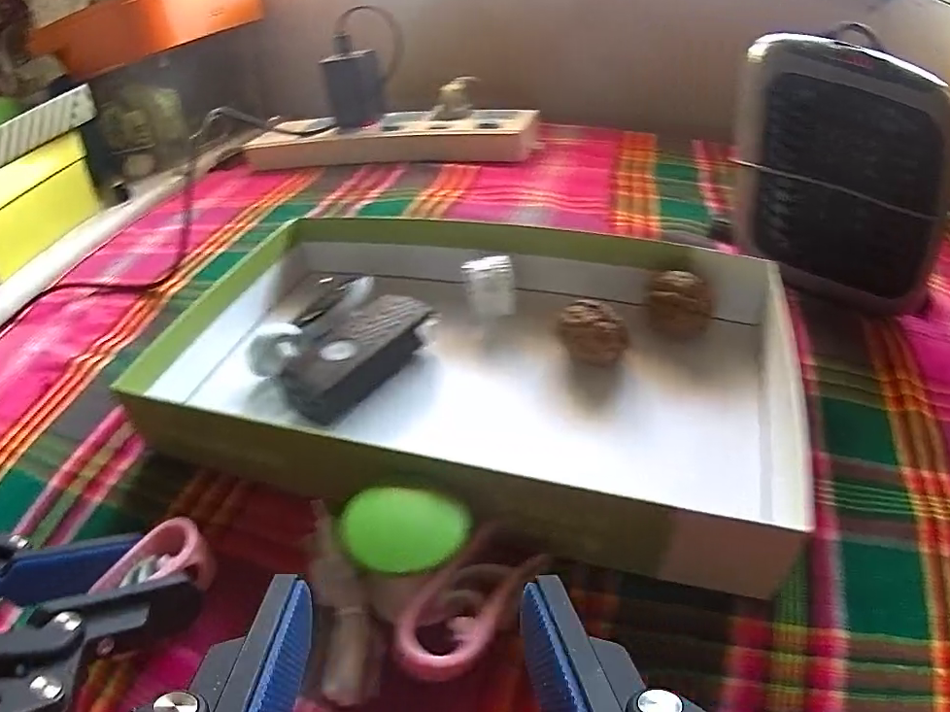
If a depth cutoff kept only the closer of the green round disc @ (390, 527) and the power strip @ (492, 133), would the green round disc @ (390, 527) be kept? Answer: Yes
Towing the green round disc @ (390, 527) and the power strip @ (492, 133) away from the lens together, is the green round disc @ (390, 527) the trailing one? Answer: Yes
